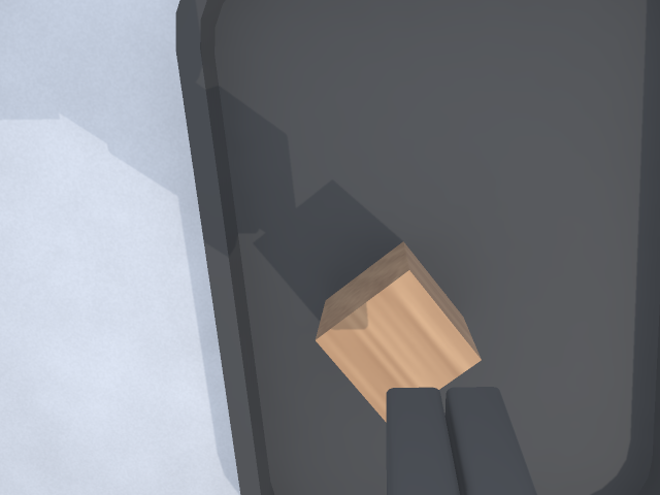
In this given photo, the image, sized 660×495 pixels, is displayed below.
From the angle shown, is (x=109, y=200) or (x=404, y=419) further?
(x=109, y=200)

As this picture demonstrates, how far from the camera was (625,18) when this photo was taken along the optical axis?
0.124m

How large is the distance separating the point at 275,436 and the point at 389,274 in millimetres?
62

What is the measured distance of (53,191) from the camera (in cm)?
14.7

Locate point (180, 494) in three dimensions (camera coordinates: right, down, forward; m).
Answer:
(-0.042, 0.070, 0.165)

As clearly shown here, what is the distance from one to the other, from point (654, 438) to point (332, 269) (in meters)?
0.097

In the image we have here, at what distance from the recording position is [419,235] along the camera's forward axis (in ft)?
0.457

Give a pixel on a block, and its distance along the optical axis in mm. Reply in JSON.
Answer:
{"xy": [395, 330], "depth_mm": 118}

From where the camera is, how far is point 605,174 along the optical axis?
13.2 cm

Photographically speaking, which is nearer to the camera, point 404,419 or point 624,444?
point 404,419

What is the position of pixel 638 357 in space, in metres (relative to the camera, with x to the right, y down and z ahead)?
(0.079, 0.028, 0.142)

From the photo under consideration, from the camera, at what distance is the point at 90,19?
0.137 m

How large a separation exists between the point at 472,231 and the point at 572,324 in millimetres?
36

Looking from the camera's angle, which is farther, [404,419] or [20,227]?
[20,227]

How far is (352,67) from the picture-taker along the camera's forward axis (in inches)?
5.17

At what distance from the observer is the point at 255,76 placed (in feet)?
0.438

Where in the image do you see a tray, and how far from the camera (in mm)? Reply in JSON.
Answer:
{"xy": [489, 193], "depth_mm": 136}

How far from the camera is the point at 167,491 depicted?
0.165 meters

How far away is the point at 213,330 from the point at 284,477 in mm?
45
